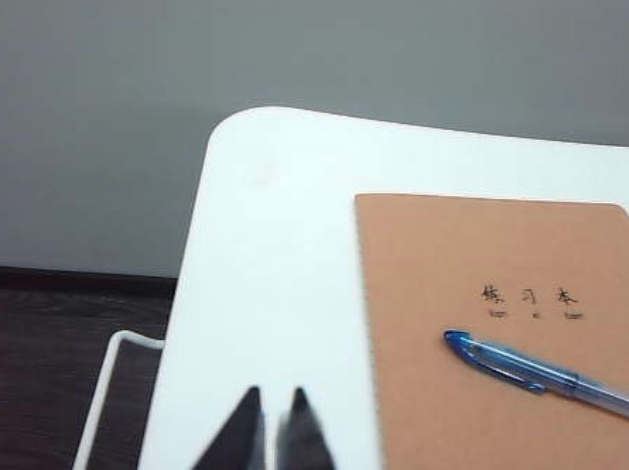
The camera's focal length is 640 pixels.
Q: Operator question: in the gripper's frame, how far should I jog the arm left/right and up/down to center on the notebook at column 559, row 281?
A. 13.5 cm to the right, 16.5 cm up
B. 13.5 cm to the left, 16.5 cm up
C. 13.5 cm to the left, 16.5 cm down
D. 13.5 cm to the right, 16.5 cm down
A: D
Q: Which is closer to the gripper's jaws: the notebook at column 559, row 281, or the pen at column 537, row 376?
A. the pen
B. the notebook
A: A
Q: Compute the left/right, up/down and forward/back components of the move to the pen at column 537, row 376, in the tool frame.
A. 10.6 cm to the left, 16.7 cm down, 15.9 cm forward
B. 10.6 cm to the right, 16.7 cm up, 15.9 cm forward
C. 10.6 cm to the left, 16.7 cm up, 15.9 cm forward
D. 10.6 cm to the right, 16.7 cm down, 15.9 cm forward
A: D
